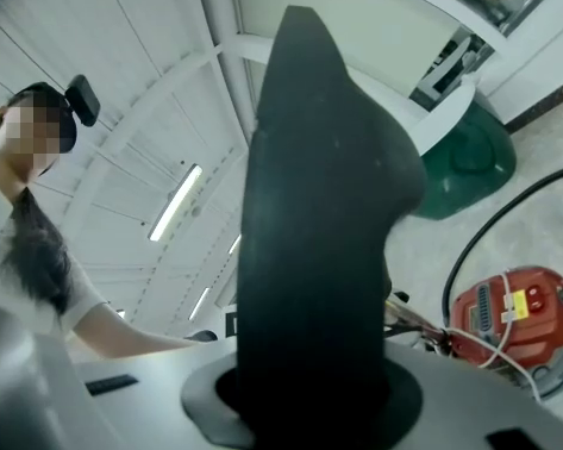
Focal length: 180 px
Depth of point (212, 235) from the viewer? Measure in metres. 4.33 m
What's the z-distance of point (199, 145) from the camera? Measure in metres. 2.49 m
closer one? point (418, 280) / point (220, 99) point (418, 280)
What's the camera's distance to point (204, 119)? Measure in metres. 2.25 m
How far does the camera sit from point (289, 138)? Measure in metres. 0.06 m
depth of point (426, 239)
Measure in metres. 1.12 m
